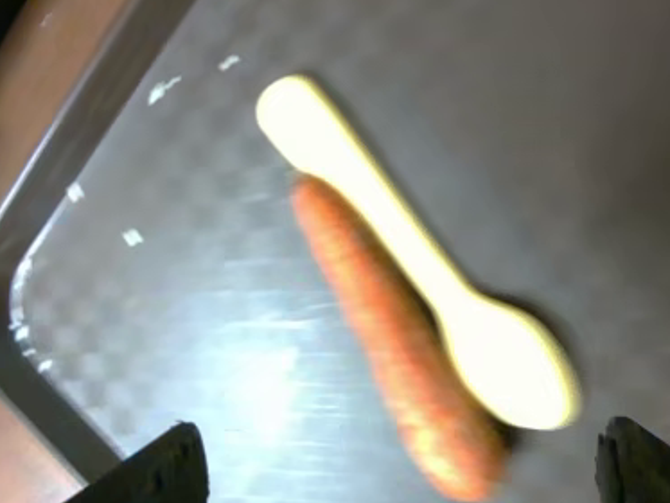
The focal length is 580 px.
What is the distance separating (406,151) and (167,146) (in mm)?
99

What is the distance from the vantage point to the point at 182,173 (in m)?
0.242

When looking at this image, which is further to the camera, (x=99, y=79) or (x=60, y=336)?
(x=60, y=336)

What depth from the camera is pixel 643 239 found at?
18.8cm

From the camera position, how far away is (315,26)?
217 mm

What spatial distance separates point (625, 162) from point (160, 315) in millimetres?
192

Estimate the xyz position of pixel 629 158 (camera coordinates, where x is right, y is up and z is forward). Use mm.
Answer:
(99, 31, 187)

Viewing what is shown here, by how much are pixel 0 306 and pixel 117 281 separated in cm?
6.4

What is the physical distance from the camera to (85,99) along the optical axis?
0.247m

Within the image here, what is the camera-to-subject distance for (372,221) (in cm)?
21.6

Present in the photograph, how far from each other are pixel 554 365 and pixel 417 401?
51 mm

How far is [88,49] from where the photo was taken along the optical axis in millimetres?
252

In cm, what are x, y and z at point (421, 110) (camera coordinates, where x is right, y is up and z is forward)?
(3.1, 5.1, 20.8)

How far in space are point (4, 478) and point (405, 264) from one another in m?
0.228

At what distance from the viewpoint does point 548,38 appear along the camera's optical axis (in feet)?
0.627

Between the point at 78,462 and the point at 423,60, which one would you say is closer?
the point at 423,60

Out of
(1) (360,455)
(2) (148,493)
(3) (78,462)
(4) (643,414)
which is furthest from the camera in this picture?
(3) (78,462)

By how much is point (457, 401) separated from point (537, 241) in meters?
0.064

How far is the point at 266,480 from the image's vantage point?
0.246 metres

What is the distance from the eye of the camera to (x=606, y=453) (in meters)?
0.082

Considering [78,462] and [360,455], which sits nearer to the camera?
[360,455]

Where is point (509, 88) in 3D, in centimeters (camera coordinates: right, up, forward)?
(6.0, 5.6, 19.7)

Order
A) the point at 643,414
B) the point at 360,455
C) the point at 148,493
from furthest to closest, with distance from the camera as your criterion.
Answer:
the point at 360,455 > the point at 643,414 > the point at 148,493
